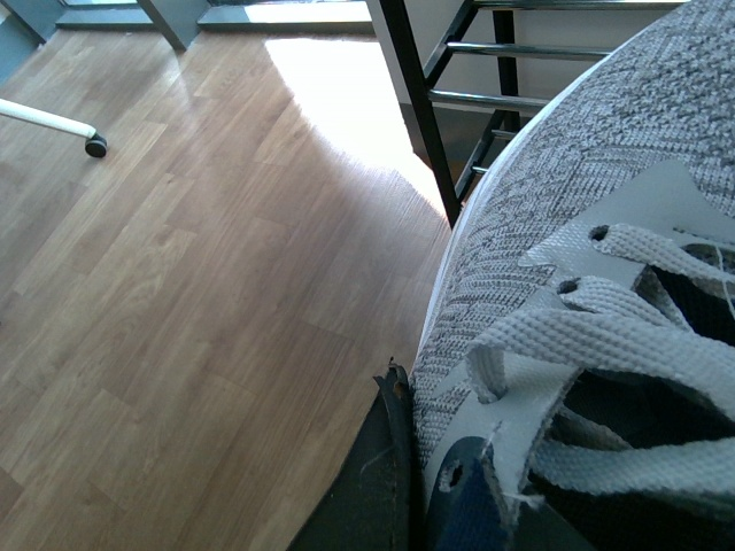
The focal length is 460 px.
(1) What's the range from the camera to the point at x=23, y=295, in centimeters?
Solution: 109cm
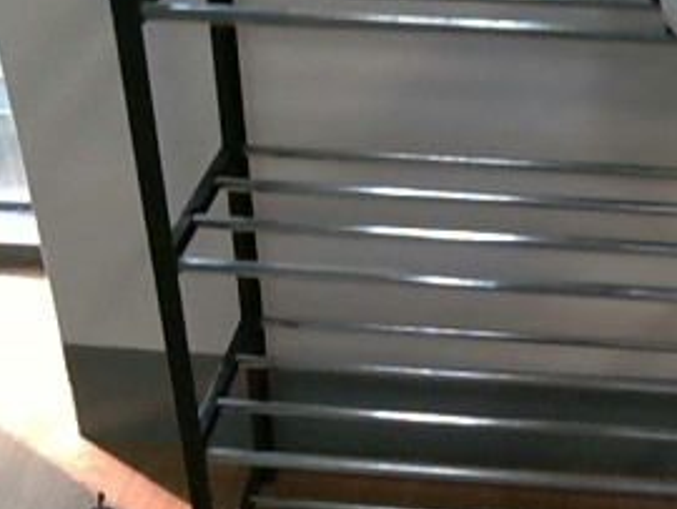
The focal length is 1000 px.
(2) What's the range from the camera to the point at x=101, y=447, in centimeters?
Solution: 102cm
